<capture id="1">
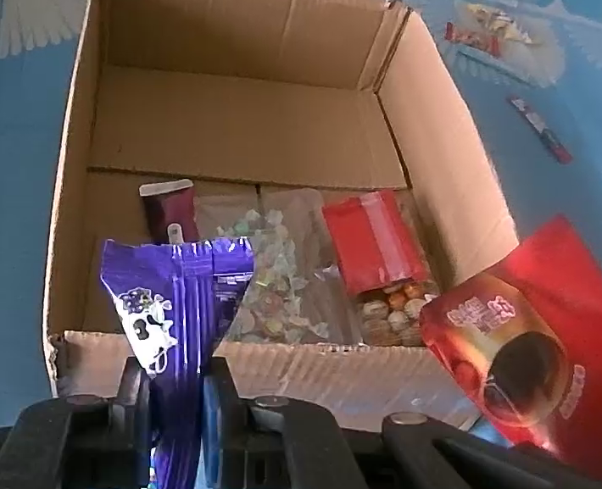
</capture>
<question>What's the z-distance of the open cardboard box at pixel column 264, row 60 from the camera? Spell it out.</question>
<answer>Fifty-six centimetres</answer>
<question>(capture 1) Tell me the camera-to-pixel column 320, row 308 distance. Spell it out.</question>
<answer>Forty-three centimetres</answer>
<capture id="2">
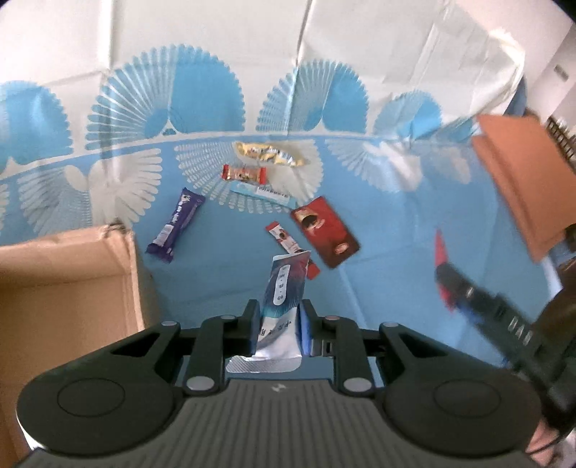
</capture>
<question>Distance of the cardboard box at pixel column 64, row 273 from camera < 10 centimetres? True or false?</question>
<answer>False</answer>
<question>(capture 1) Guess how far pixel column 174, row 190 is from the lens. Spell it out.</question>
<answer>Forty-six centimetres</answer>
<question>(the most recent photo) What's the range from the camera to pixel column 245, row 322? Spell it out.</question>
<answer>Ten centimetres</answer>
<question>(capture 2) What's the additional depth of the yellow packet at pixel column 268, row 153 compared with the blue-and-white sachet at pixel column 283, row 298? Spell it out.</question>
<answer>Thirty-two centimetres</answer>
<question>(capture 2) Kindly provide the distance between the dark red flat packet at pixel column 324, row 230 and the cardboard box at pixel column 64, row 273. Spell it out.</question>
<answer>Thirty-eight centimetres</answer>
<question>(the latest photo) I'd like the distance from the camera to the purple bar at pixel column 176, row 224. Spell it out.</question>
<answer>Thirty-six centimetres</answer>
